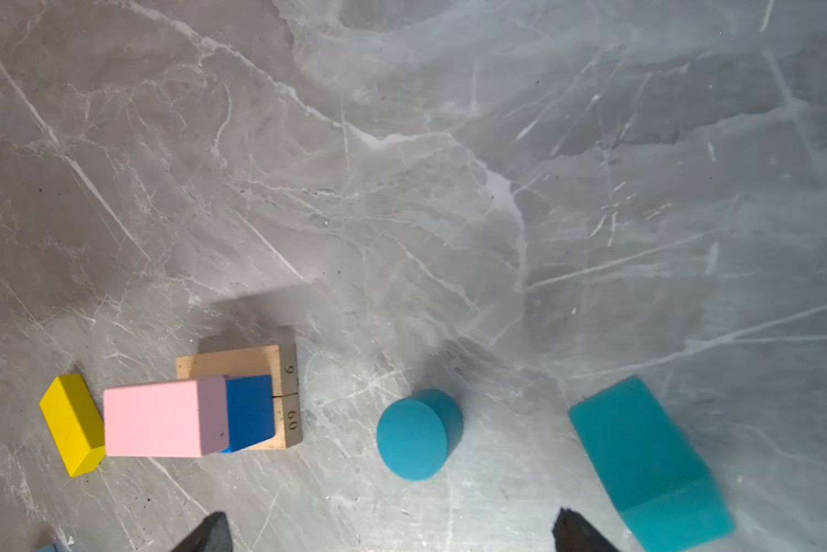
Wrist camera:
The camera sees the teal cylinder located at (415, 437) at a depth of 144 millimetres.
The sideways correction needed to align the end effector with the teal cylinder located at (415, 437) is 10 millimetres to the right.
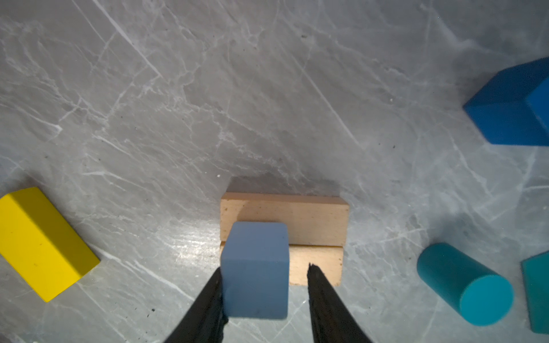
The camera sees the light blue cube located at (255, 267) at a depth of 79 millimetres.
The sideways correction needed to align the end effector with the light blue cube located at (255, 267) is 4 millimetres to the left.
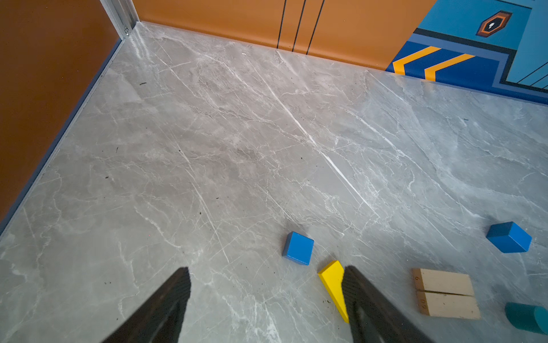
The camera sees the dark blue cube located at (298, 247) at a depth of 242 millimetres.
The sideways correction needed to align the end effector with the dark blue cube located at (298, 247) is 41 millimetres to the right.
